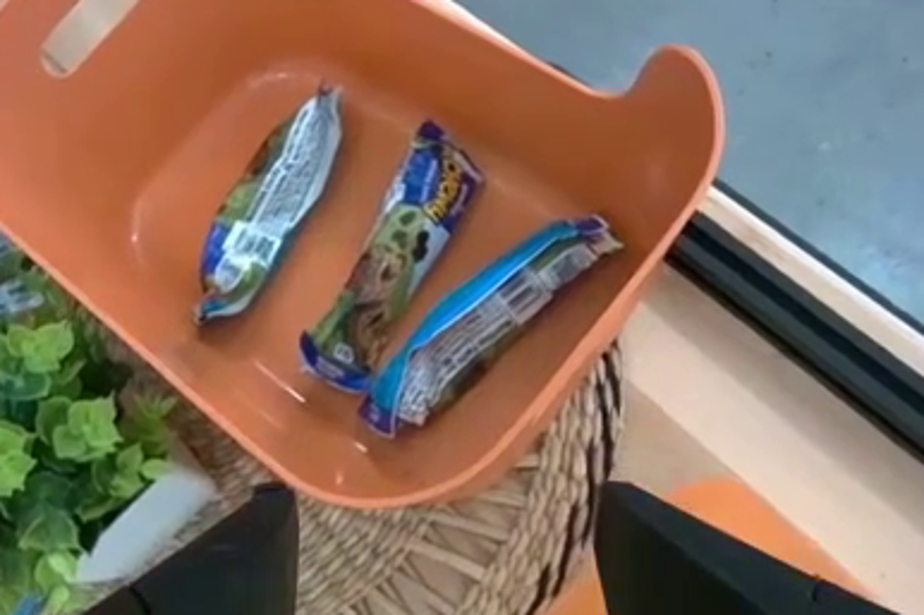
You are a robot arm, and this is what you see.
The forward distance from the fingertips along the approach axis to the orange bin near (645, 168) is 20.6 centimeters.
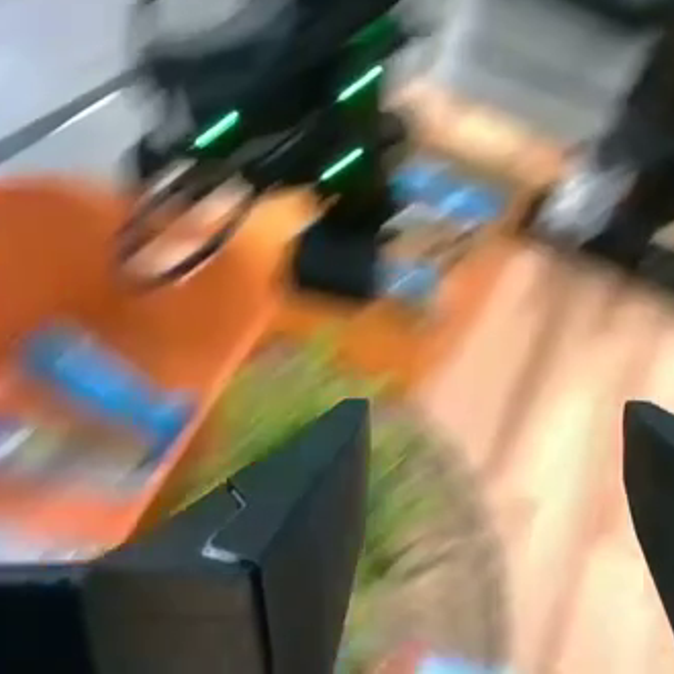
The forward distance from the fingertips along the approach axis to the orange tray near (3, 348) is 28.4 centimeters.
